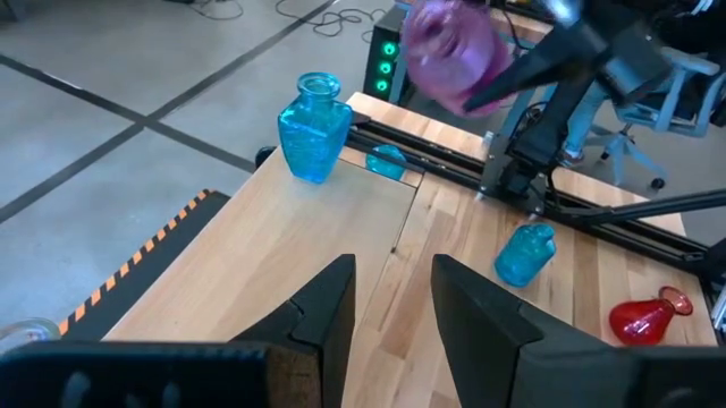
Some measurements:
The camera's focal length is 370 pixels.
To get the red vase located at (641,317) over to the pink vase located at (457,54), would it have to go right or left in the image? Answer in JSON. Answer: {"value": "left"}
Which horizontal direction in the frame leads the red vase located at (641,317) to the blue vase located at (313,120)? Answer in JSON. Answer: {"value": "left"}
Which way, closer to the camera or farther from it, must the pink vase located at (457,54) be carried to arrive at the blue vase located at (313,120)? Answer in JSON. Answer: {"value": "farther"}
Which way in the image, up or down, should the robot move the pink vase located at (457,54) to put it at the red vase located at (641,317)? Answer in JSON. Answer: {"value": "down"}
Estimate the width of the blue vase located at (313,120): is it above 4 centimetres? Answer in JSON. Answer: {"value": true}
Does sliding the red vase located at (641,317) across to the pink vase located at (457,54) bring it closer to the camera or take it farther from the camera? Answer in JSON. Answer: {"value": "closer"}
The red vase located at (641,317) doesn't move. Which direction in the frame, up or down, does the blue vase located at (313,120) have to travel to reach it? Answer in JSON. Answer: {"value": "down"}
